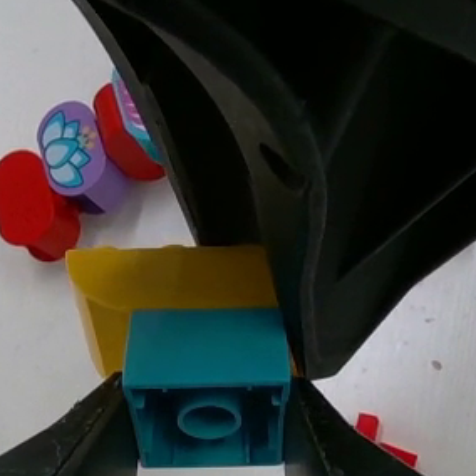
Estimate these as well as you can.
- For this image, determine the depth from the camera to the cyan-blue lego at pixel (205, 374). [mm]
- Approximately 122 mm.
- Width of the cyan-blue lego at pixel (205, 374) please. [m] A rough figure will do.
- My estimate is 0.03 m.
